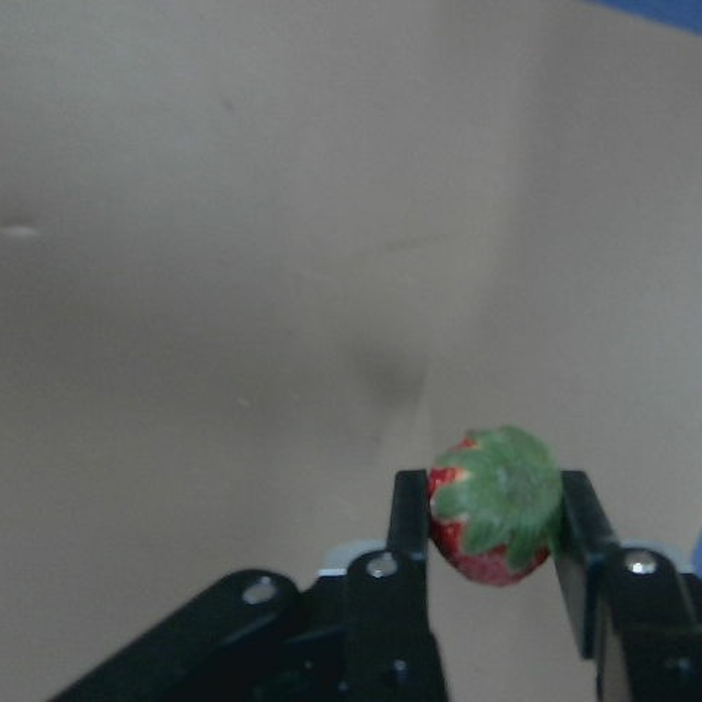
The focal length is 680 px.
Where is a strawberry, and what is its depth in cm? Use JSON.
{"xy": [495, 486], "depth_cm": 13.5}
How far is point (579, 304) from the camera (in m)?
0.17
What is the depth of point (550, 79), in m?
0.15
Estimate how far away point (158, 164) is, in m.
0.14
